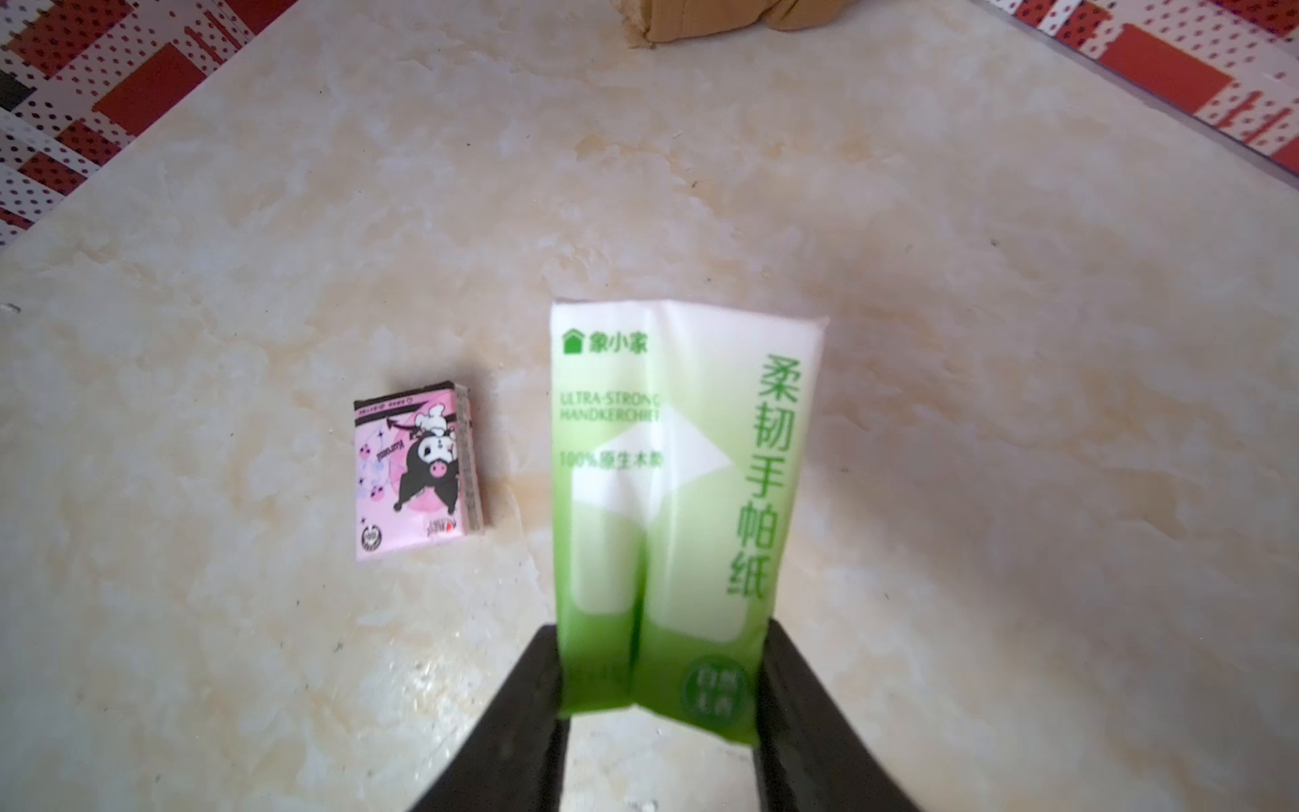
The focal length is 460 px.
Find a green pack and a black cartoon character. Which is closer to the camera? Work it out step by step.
Green pack: pixel (682, 384), depth ≈ 9.0 cm
Black cartoon character: pixel (430, 458), depth ≈ 22.1 cm
Depths: 9.0 < 22.1
Closer: green pack
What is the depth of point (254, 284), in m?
0.279
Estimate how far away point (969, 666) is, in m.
0.213
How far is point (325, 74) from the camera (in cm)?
31.7
